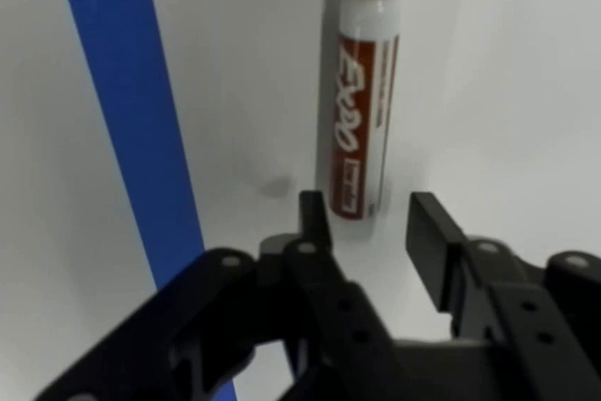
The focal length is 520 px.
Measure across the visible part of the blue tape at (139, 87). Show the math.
Physical span ≈ 2.4 cm
Opposite edges: (99, 100), (168, 79)
Span in the image = √((168 − 99)² + (100 − 79)²) = 72 px
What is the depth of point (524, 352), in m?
0.083
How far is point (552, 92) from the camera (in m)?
0.170
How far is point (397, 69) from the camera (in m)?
0.164
